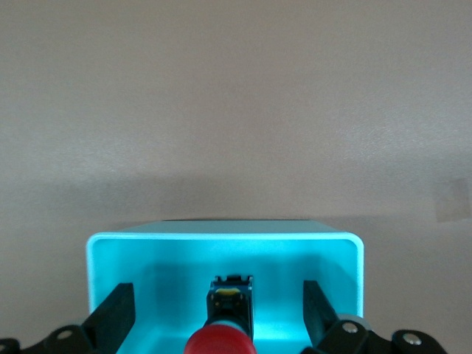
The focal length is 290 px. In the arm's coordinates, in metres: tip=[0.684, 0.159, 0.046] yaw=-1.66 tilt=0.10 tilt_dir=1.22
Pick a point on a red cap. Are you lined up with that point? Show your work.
Red cap: pixel (215, 338)
Where the gripper would land: (231, 258)
Error right in the picture ≈ 0.002 m
Error up in the picture ≈ -0.013 m
Picture right, in the arm's axes = (cos(yaw), sin(yaw)) = (cos(-1.66), sin(-1.66)) = (-0.089, -0.996)
Picture up, in the arm's axes = (-sin(yaw), cos(yaw)) = (0.996, -0.089)
Move = error right × picture right + error up × picture up = 0.002 × (-0.089, -0.996) + (-0.013) × (0.996, -0.089) = (-0.013, -0.001) m
Goal = tip + move = (0.684, 0.159) + (-0.013, -0.001) = (0.671, 0.158) m
Distance to move = √((-0.013)² + (-0.001)²) = 0.013 m
Lined up (within 0.02 m)? 0.013 < 0.02, so yes
